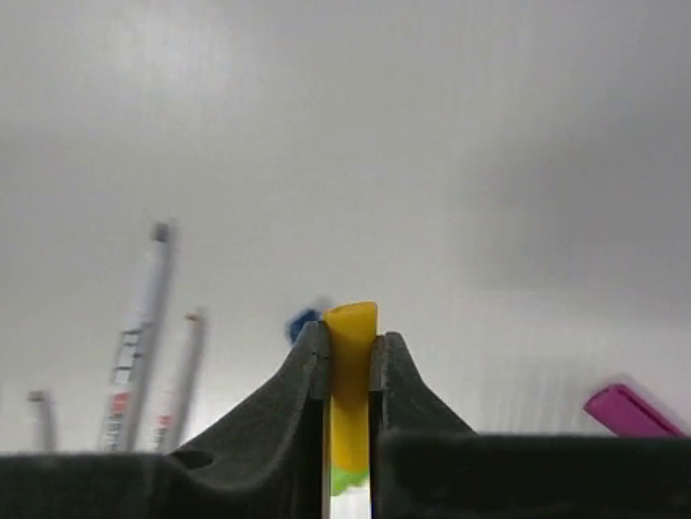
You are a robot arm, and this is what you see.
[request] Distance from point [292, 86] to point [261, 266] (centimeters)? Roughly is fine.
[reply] 7 centimetres
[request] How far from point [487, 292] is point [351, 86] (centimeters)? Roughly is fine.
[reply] 9 centimetres
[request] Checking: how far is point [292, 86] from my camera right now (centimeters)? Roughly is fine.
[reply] 23 centimetres
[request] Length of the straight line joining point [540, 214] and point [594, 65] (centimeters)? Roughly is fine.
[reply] 5 centimetres
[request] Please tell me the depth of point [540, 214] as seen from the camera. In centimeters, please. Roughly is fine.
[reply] 21 centimetres
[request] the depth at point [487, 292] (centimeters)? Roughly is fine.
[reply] 22 centimetres
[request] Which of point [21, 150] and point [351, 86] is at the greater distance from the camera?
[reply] point [21, 150]
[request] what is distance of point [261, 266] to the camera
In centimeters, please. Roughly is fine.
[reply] 24 centimetres
